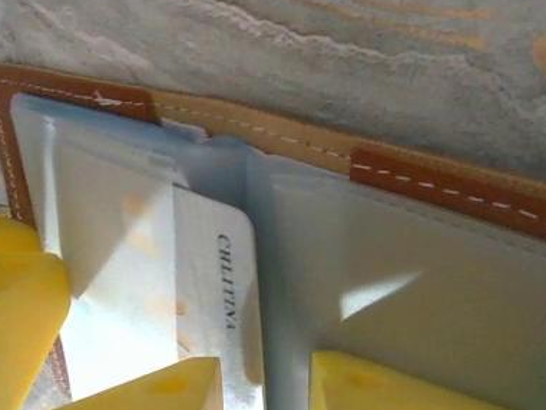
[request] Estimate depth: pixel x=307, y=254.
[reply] 90 millimeters.
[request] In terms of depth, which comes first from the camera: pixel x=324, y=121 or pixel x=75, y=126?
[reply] Pixel x=324, y=121.
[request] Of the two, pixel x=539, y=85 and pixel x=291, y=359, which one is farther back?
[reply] Pixel x=291, y=359.
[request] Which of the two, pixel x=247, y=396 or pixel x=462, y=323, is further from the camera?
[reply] Pixel x=247, y=396.
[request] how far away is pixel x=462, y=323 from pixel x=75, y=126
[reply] 77 millimeters.
